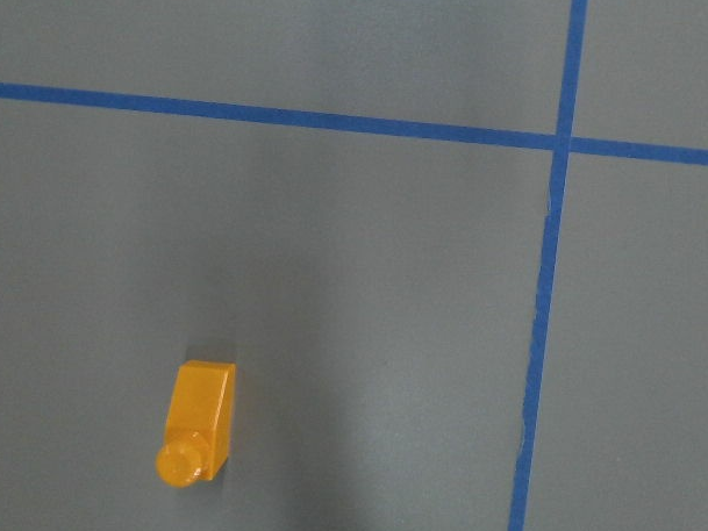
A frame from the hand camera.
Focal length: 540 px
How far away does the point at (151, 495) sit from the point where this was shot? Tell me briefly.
The camera is 362mm from the point at (151, 495).
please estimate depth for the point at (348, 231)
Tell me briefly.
About 351mm.
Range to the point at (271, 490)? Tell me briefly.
The point at (271, 490) sits about 360mm away.
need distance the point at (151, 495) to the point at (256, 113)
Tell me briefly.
About 264mm, straight-line.
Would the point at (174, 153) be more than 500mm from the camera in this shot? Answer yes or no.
No.
